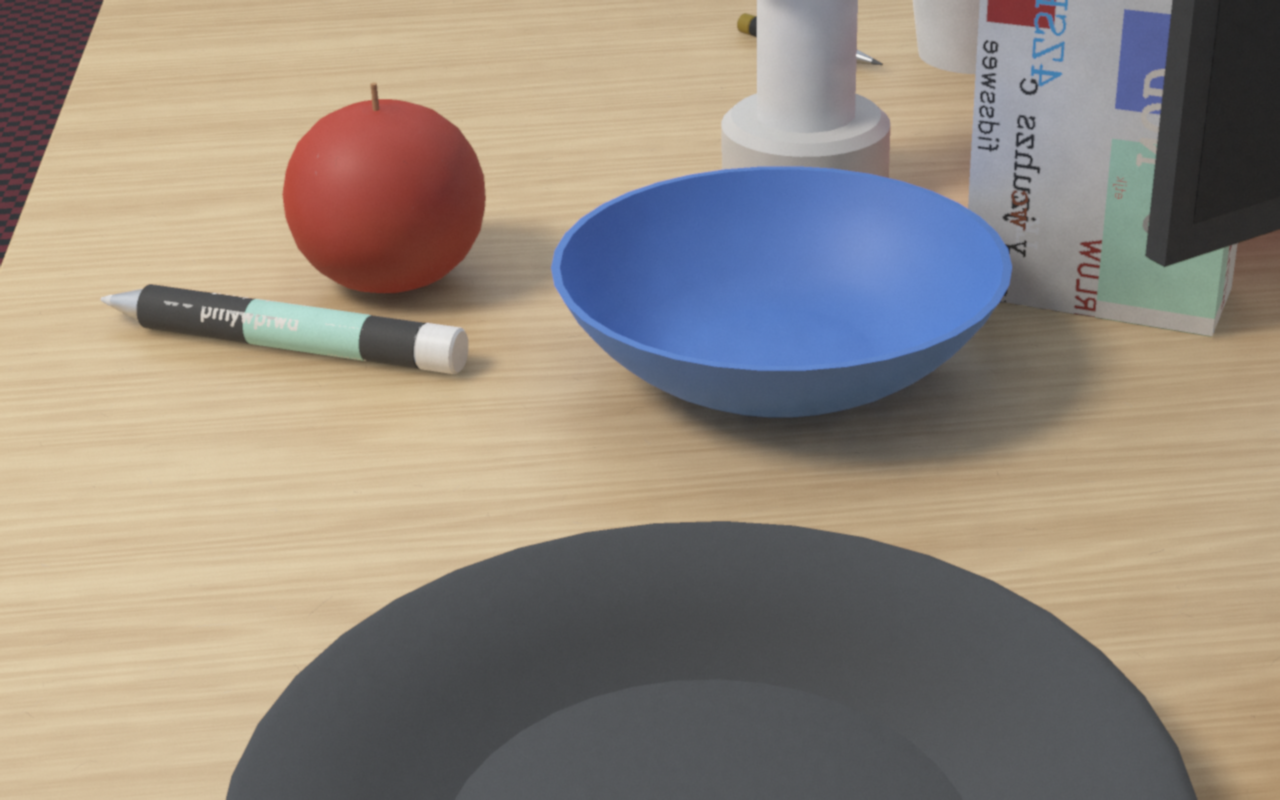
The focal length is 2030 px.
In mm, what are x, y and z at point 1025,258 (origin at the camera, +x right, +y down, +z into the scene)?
(141, -52, 744)

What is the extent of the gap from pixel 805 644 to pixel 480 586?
0.305ft

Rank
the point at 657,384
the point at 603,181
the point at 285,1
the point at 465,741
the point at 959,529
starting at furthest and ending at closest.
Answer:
the point at 285,1, the point at 603,181, the point at 657,384, the point at 959,529, the point at 465,741

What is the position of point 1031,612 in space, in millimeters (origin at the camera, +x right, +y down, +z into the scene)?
(106, 58, 551)

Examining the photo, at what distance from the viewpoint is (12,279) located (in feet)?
2.621

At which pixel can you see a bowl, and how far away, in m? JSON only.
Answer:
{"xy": [781, 285], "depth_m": 0.759}

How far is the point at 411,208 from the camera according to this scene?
2.417ft

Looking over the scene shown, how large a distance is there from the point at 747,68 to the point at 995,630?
18.85 inches

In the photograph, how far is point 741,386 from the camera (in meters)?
0.644

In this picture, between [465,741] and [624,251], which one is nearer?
[465,741]

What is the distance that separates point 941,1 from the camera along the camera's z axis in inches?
37.13

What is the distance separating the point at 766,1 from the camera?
795 millimetres

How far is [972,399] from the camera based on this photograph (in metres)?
0.696

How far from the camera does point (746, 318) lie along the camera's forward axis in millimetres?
744

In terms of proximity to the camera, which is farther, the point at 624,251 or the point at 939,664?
the point at 624,251

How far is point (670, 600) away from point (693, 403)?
0.135m

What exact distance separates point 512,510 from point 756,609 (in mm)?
105

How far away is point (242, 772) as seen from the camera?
19.81 inches
